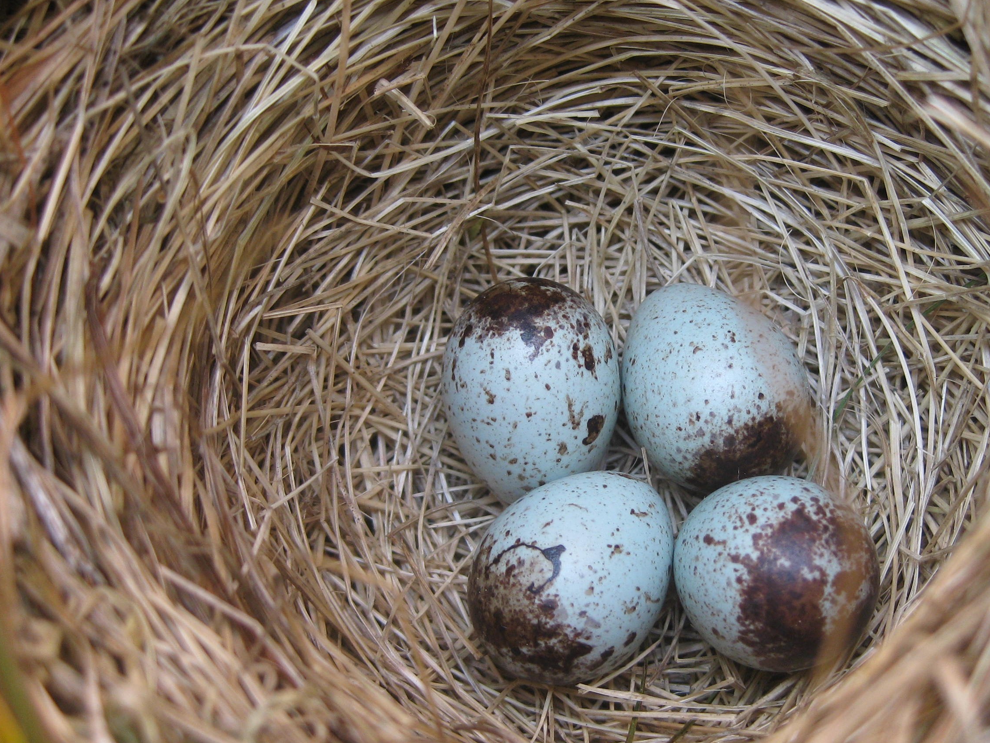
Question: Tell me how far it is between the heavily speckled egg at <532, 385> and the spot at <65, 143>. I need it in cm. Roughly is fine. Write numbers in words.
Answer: four centimetres

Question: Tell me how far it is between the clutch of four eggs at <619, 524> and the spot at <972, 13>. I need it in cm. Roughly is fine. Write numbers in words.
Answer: five centimetres

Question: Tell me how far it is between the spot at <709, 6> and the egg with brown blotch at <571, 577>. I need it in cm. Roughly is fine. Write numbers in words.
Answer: five centimetres

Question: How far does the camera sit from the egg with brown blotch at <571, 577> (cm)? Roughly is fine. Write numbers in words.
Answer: nine centimetres

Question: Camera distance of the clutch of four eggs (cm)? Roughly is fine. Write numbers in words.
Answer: ten centimetres

